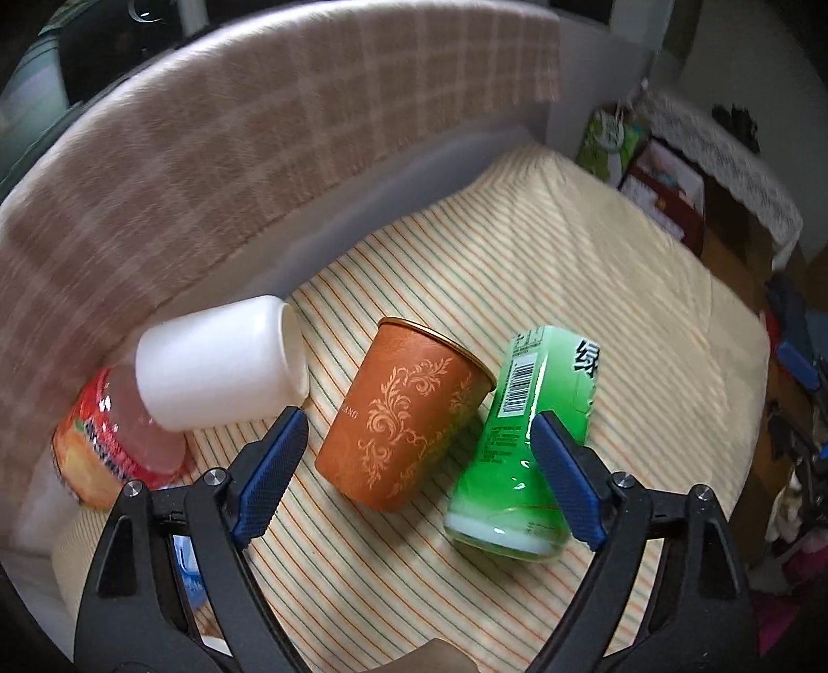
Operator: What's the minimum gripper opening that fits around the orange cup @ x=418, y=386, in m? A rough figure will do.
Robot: 0.05m.
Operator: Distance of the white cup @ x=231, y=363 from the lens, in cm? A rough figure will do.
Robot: 14cm.
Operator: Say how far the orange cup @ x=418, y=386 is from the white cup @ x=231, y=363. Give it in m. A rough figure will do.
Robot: 0.09m.
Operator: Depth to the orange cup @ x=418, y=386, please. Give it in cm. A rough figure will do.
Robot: 14cm.
